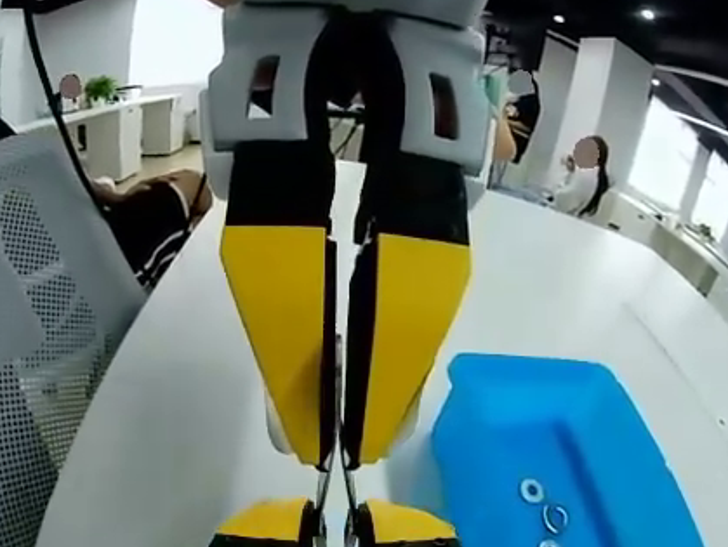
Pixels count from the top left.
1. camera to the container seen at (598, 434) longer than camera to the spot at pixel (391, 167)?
Yes.
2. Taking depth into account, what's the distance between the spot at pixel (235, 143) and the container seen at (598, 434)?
About 24.1 centimeters.
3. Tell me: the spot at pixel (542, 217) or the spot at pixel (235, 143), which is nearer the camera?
The spot at pixel (235, 143).
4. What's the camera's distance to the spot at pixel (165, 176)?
About 79.6 centimeters.
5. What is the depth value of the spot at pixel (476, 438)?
About 14.1 centimeters.
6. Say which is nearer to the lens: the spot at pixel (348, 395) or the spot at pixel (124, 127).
The spot at pixel (348, 395).
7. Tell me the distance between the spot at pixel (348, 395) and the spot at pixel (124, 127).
About 347.8 centimeters.
